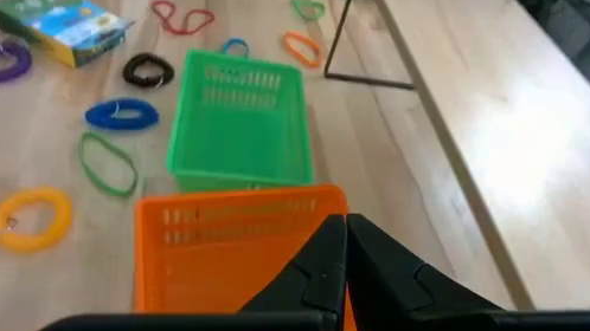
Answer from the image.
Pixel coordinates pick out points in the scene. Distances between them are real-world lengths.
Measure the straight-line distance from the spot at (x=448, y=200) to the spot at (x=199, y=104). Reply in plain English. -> The distance is about 11.2 inches.
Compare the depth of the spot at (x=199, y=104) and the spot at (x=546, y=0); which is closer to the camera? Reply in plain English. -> The nearer one is the spot at (x=199, y=104).
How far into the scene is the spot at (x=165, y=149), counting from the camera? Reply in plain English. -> Roughly 14.4 inches from the viewpoint.
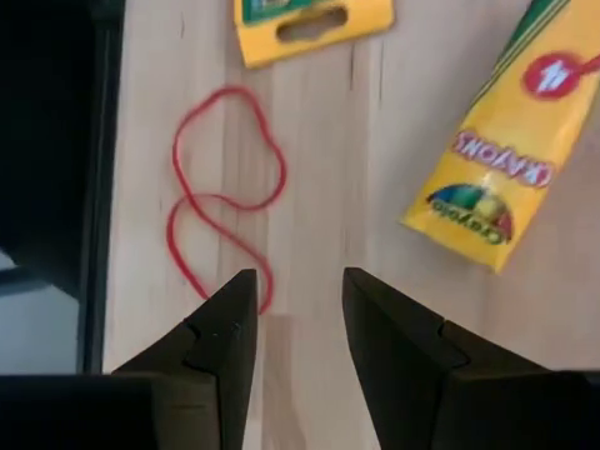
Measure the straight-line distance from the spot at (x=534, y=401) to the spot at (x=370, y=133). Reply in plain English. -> The distance is about 5.5 inches.
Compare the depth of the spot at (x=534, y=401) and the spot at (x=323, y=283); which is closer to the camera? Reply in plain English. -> The nearer one is the spot at (x=534, y=401).
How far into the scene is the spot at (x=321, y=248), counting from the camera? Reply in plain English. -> Roughly 6.9 inches from the viewpoint.
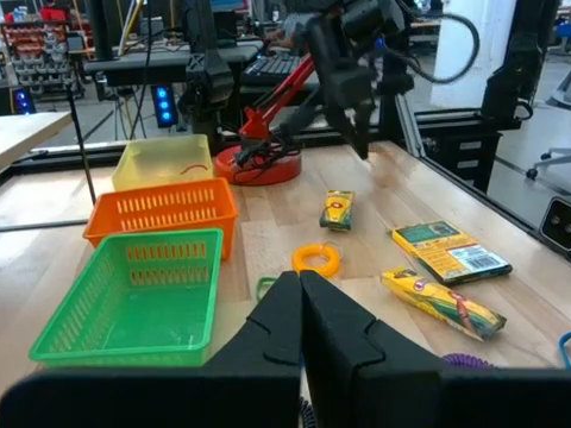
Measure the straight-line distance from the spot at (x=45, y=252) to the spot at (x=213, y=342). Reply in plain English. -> The distance is about 10.5 inches.
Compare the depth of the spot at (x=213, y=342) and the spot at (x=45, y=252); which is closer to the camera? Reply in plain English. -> The nearer one is the spot at (x=213, y=342).
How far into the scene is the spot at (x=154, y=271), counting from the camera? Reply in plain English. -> Roughly 14.5 inches from the viewpoint.
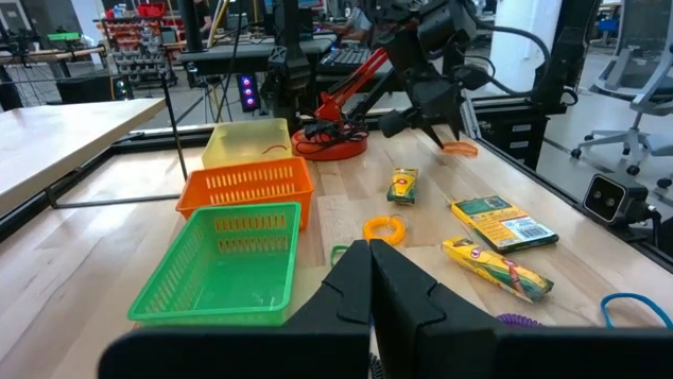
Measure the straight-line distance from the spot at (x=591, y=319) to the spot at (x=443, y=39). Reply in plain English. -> The distance is about 15.3 inches.
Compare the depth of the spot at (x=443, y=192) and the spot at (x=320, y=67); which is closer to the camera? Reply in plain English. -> The nearer one is the spot at (x=443, y=192).
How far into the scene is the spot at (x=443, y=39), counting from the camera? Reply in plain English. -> Roughly 19.3 inches from the viewpoint.
